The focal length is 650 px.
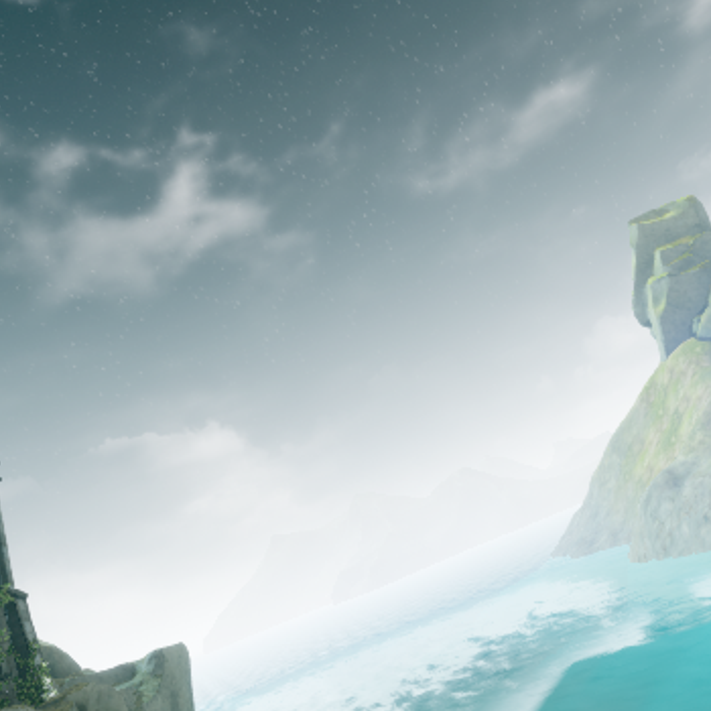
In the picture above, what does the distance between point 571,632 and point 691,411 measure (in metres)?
18.8

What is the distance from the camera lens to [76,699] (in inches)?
890

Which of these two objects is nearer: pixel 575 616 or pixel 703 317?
pixel 575 616

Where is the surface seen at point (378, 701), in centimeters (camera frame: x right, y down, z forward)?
(137, 3090, 6276)

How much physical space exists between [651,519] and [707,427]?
23.2ft

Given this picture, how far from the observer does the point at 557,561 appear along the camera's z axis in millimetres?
66446

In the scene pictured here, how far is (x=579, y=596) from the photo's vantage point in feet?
180

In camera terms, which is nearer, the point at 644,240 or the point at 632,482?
the point at 632,482

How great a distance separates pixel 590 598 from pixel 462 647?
51.1ft

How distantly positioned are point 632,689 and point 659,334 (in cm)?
3794

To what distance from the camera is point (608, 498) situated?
63662 mm

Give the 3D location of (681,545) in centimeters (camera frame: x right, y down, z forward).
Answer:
(1654, 963, 3775)

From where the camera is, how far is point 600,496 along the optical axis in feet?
215

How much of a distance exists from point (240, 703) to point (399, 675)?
964 inches

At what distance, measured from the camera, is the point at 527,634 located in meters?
56.9

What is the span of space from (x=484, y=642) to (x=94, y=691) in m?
46.7

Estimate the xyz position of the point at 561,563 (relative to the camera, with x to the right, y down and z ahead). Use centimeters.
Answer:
(1797, 1851, 6441)

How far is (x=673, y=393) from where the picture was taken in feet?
193

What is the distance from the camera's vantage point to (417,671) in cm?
6489

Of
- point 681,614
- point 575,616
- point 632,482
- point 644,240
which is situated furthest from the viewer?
point 644,240

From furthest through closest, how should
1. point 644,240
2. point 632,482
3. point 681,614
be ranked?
point 644,240, point 632,482, point 681,614

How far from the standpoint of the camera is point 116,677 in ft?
93.2
